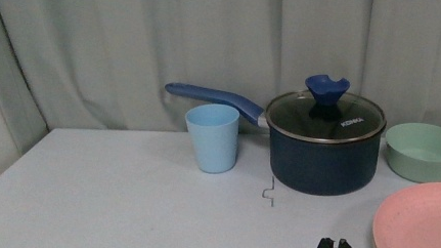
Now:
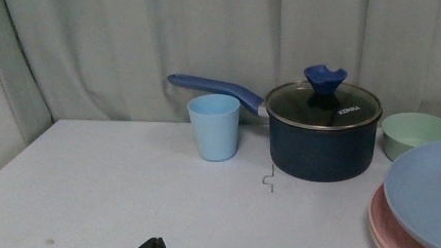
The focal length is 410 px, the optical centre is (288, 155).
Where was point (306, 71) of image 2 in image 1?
[307, 81]
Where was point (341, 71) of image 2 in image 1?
[343, 81]
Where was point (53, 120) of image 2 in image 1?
[48, 129]
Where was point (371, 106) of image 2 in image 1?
[375, 117]
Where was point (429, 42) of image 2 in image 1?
[434, 51]
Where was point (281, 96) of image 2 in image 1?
[282, 106]
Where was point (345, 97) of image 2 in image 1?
[347, 108]
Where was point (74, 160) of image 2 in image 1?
[68, 171]
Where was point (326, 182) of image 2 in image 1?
[328, 196]
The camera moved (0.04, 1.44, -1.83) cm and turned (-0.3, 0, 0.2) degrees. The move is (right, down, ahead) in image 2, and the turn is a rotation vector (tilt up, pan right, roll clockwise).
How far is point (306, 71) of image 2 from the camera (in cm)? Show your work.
Match in image 1: (307, 81)
Lens distortion: small
Corrected for the turn = (307, 81) rotated by (0.3, 0, -0.2) degrees = (307, 79)
Disparity in y = 79 - 71 = 8 px, too small to triangulate
Estimated depth: about 57.5 cm
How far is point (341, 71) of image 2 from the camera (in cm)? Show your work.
Match in image 1: (343, 81)
Lens distortion: small
Corrected for the turn = (343, 81) rotated by (0.3, 0, -0.2) degrees = (343, 79)
Disparity in y = 79 - 71 = 8 px, too small to triangulate
Estimated depth: about 57.6 cm
